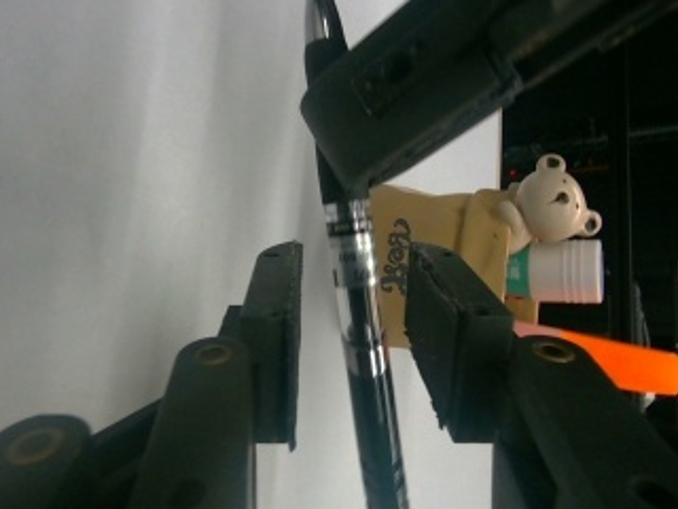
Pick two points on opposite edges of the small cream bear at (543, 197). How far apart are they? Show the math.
True size ≈ 2.8 cm
Endpoints: (535, 171), (556, 240)
Size in pixels = sqrt((556 - 535)^2 + (240 - 171)^2) = 72 px
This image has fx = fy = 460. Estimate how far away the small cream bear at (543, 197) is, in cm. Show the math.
Depth = focal length * true size / size in pixels = 460 * 2.8 / 72 = 17.9 cm
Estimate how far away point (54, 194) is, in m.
0.11
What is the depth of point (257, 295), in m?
0.08
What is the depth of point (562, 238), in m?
0.18
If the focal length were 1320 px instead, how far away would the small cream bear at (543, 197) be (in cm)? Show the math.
Depth = focal length * true size / size in pixels = 1320 * 2.8 / 72 = 51.3 cm
